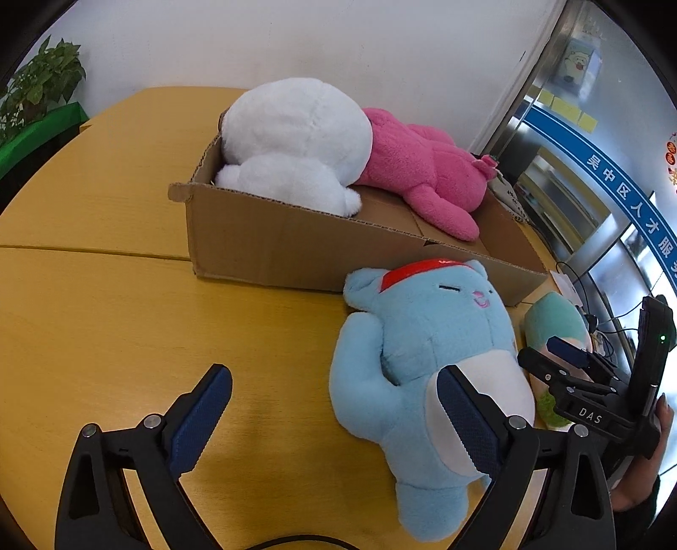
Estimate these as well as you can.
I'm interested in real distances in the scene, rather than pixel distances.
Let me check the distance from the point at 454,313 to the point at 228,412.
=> 0.160 meters
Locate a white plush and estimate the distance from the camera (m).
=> 296,136, 0.187 meters
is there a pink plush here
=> yes
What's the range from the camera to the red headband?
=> 0.177 meters
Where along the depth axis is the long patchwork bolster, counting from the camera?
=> not in the image
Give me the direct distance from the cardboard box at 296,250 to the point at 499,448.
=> 0.170 meters
